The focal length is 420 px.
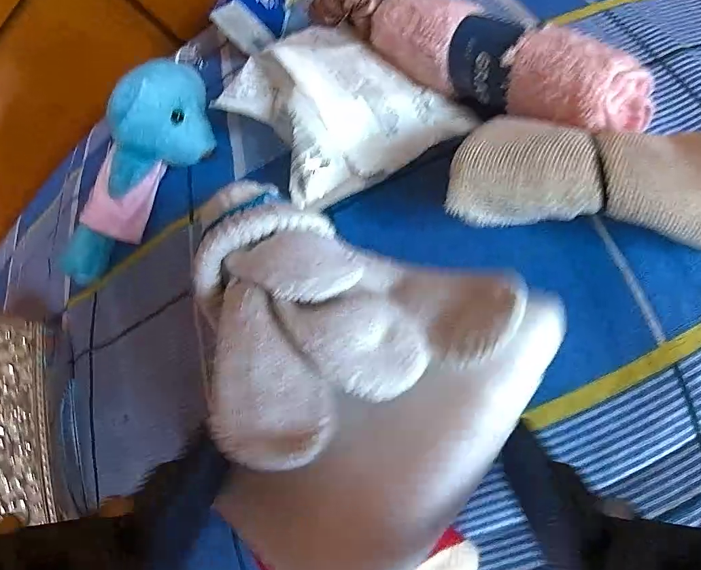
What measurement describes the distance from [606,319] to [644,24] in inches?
6.26

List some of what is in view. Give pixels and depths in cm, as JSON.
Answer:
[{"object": "pink roll", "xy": [510, 57], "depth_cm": 12.4}, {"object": "blue toy", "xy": [155, 129], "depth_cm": 20.7}, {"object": "beige sock", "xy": [619, 183], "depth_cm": 9.2}, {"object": "white cloth", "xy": [351, 111], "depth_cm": 15.9}, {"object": "pale plush", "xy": [366, 376], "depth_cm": 9.0}]

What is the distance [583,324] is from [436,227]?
65 mm

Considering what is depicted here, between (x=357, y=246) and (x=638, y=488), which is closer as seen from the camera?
(x=638, y=488)

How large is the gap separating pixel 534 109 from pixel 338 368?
11.0cm

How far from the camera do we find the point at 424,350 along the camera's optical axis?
0.092 metres

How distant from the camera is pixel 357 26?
174mm

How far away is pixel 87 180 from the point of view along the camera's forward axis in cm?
31.1

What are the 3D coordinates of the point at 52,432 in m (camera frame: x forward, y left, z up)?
(0.184, 0.173, -0.082)

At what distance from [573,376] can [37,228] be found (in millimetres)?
474

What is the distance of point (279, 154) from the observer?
0.209 metres

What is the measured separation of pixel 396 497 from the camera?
0.263 feet

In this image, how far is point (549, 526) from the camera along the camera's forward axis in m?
0.067

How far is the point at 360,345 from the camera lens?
3.66 inches

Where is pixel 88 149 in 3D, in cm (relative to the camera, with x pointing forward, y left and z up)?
(33.7, 25.6, 13.5)

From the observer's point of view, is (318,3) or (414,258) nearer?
(414,258)

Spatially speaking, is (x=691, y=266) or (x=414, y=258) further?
(x=414, y=258)

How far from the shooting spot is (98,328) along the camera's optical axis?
23.0cm
